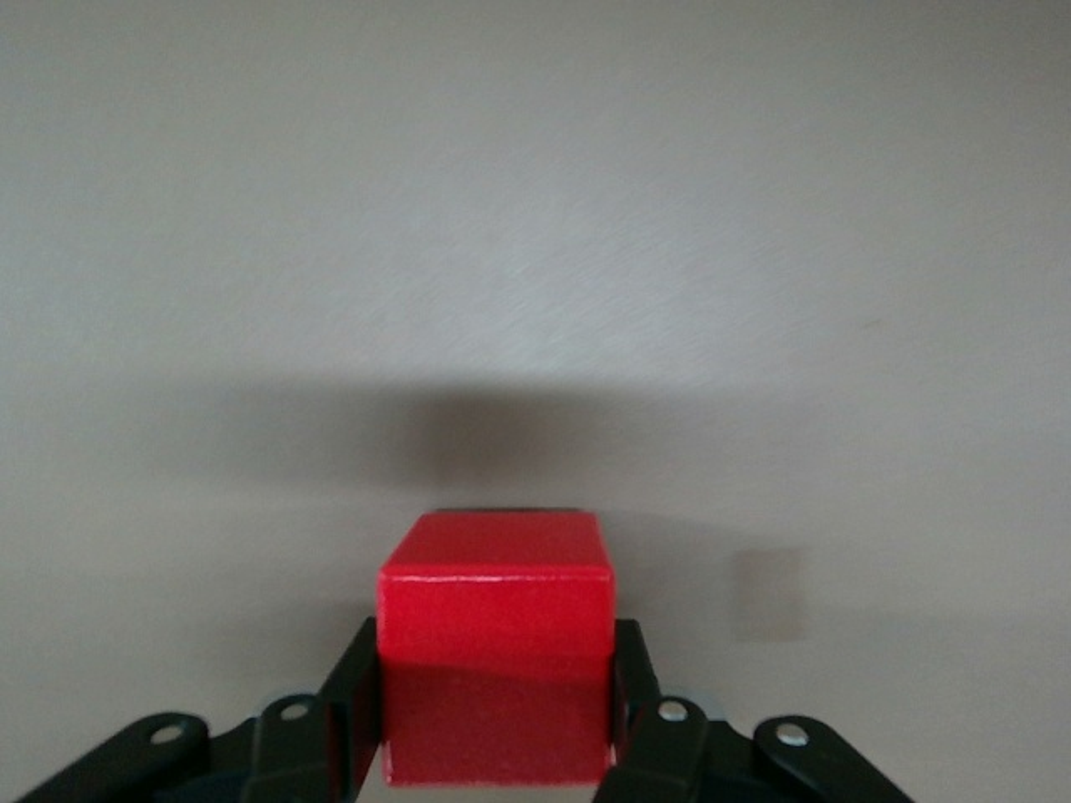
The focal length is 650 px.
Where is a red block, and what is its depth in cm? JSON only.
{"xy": [496, 601], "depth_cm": 13.6}
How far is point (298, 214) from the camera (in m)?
0.187
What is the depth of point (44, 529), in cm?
19.1
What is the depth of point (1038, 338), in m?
0.194
